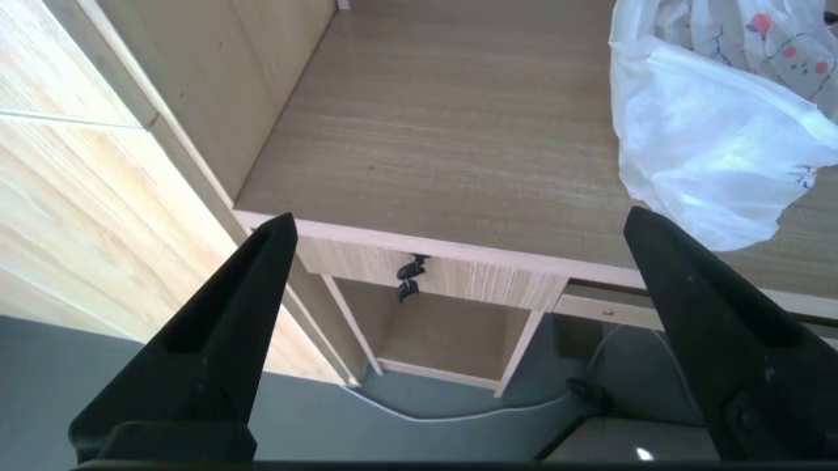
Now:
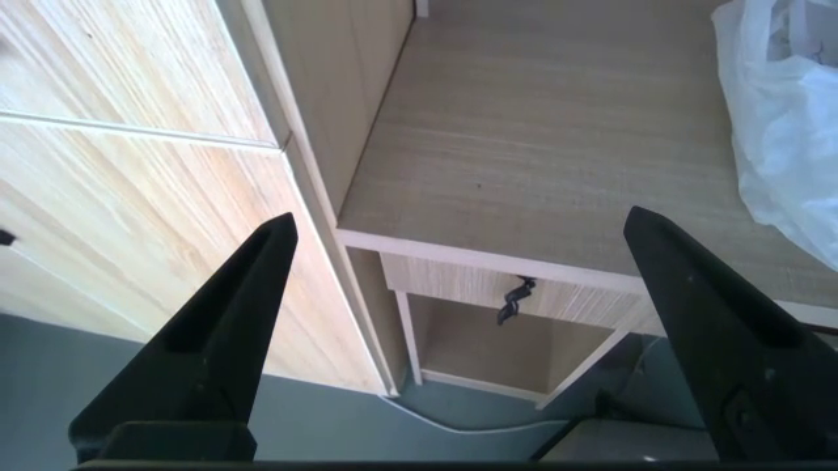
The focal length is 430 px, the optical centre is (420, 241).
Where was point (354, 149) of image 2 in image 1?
[252, 135]
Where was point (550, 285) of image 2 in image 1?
[447, 263]
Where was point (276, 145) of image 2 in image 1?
[140, 126]
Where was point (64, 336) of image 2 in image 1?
[36, 332]
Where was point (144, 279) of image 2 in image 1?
[82, 267]
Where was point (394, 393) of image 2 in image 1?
[354, 382]
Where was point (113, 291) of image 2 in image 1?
[60, 280]
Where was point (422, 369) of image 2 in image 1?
[378, 358]
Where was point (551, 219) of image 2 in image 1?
[436, 197]
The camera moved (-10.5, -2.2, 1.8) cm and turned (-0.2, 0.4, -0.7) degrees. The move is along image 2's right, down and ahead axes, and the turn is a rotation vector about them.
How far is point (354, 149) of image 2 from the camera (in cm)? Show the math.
Match in image 1: (252, 135)
Lens distortion: small
With the camera's turn undone = (252, 135) rotated by (0.2, -0.4, 0.7) degrees = (250, 131)
Parallax in x = 250 - 354 = -104 px
Pixels from centre = 250 - 420 = -170 px
Depth = (focal length * move right - pixels from centre * move ahead) / parallax = (430 * (-10.5) - (-170) * 1.8) / (-104) = (-4515 - (-306)) / (-104) = -4209 / (-104) = 40.5 cm
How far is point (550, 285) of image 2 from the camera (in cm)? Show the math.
Match in image 1: (447, 263)
Lens distortion: small
With the camera's turn undone = (447, 263) rotated by (0.2, -0.4, 0.7) degrees = (444, 262)
Parallax in x = 444 - 550 = -106 px
Pixels from centre = 444 - 420 = 24 px
Depth = (focal length * move right - pixels from centre * move ahead) / parallax = (430 * (-10.5) - 24 * 1.8) / (-106) = (-4515 - 43.2) / (-106) = -4558.2 / (-106) = 43.0 cm
